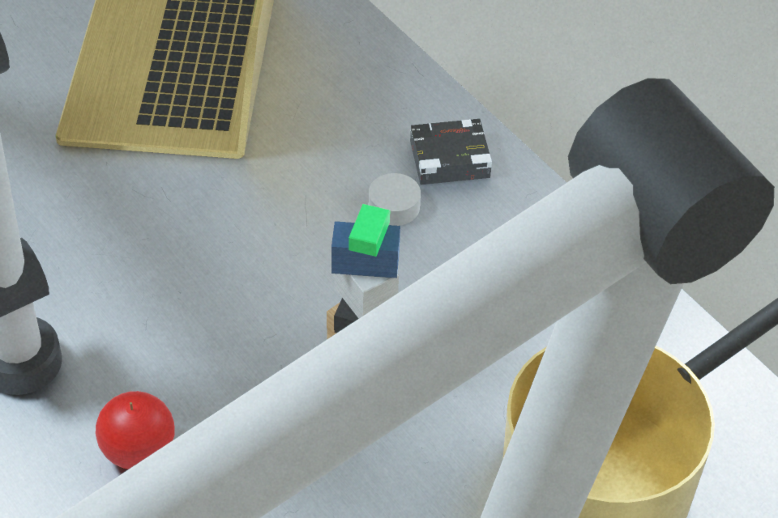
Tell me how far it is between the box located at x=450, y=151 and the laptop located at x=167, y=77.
1.2 feet.
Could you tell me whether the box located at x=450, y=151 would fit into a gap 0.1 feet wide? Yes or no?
No.
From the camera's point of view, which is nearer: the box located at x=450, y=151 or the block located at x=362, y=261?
The block.
